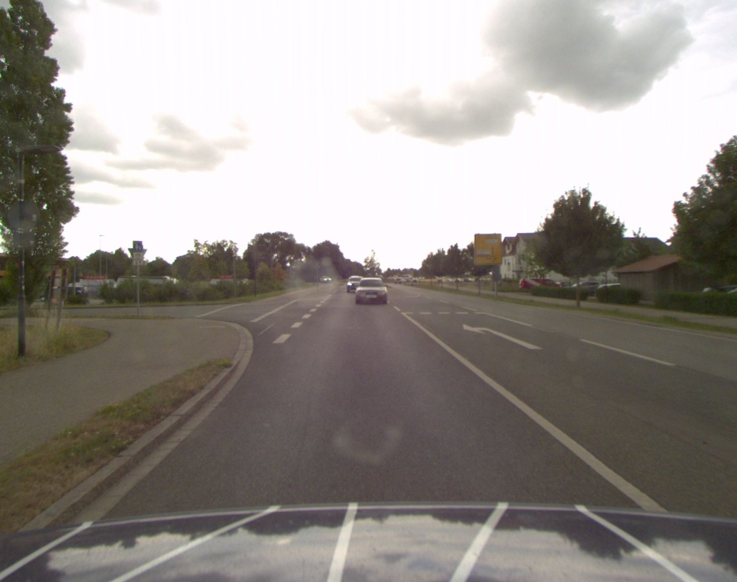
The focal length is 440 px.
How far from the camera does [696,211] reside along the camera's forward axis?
51.0 ft

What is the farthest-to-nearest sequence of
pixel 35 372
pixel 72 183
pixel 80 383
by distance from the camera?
pixel 72 183
pixel 35 372
pixel 80 383

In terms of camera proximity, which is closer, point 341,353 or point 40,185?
point 341,353

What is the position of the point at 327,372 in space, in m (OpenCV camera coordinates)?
(-0.74, 1.44, 7.80)

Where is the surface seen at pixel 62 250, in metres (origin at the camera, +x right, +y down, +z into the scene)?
(-13.97, -1.85, 19.65)

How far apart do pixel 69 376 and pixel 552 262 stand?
85.2 ft

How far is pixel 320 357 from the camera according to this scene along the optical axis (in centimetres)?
930

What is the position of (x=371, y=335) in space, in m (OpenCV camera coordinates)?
(0.05, 1.20, 11.96)

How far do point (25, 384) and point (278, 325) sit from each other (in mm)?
8303

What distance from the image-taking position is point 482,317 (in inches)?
652

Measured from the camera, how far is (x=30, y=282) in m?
19.1

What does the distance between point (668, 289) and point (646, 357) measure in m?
23.7

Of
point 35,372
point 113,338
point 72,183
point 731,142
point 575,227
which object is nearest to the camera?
point 35,372

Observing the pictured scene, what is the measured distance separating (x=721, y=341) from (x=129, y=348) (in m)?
14.3

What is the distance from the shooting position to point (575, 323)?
48.1ft

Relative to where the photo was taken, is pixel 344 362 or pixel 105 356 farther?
pixel 105 356

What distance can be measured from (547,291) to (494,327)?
35.8 meters

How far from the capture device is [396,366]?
7953mm

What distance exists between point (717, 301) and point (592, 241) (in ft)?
22.5

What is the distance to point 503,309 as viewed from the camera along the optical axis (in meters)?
20.0

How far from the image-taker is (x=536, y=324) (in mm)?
14191

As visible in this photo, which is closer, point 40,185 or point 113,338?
point 113,338

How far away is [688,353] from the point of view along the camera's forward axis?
30.0 ft
